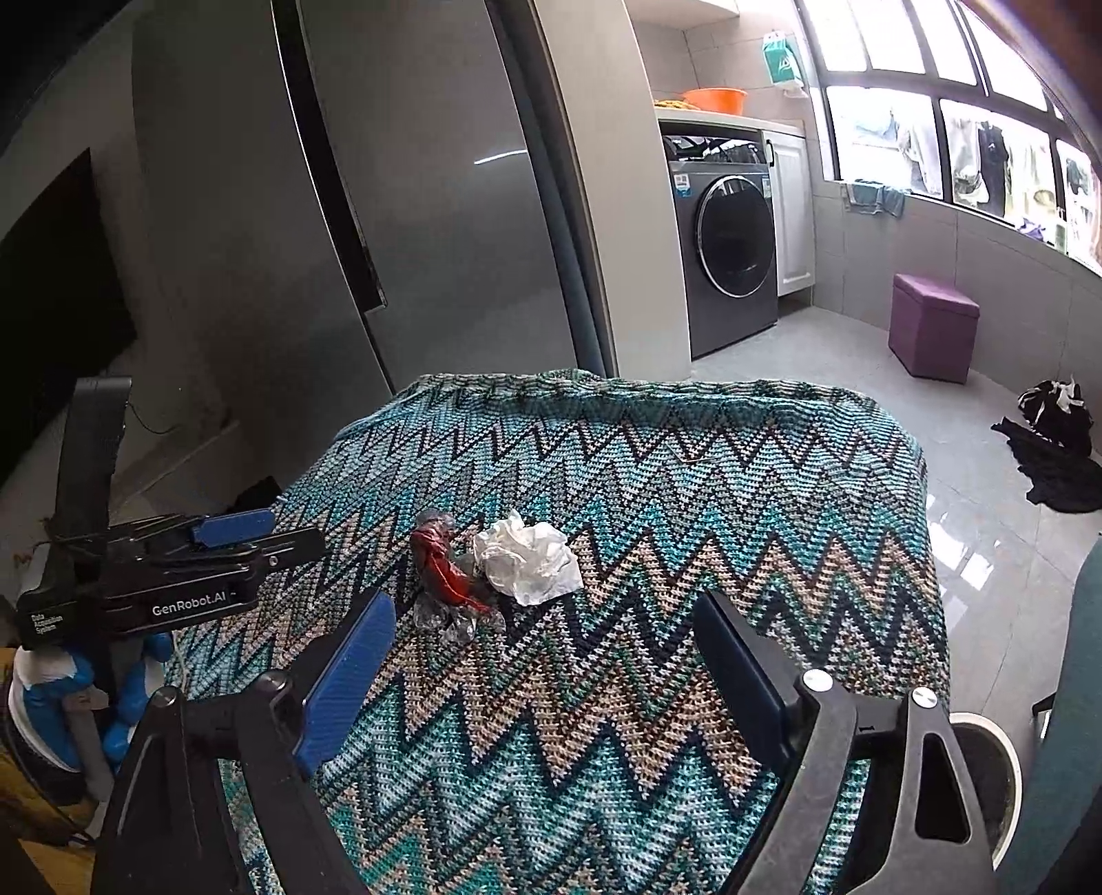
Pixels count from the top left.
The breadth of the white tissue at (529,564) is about 5.4 cm.
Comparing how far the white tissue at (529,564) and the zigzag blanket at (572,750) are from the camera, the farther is the white tissue.
